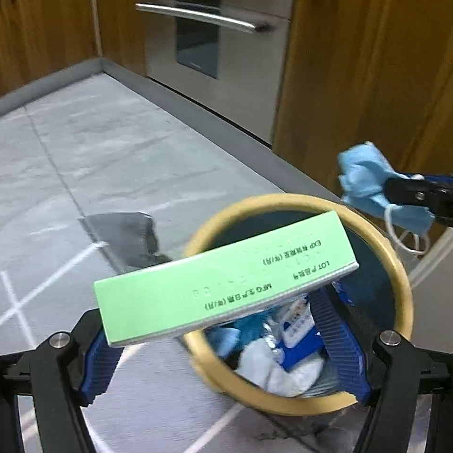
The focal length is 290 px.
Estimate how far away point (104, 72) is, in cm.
129.8
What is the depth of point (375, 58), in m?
0.392
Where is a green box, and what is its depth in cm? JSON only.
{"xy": [221, 279], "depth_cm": 7.9}
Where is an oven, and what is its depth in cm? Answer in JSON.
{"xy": [207, 2], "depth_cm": 58.7}
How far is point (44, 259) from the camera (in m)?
0.317
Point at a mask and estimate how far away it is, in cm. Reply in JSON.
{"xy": [361, 172], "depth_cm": 19.9}
